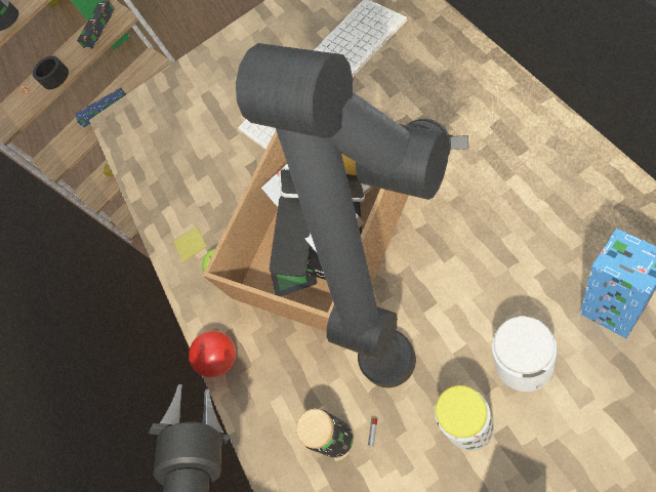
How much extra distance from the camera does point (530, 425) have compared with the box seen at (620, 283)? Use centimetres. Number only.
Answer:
13.3
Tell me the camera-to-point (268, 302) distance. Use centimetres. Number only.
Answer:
102.0
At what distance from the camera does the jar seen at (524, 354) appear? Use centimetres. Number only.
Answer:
81.5
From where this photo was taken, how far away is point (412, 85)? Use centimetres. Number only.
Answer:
122.8
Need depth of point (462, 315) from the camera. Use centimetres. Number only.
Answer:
98.8
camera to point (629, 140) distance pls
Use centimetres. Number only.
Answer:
98.5
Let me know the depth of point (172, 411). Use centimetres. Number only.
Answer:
74.8
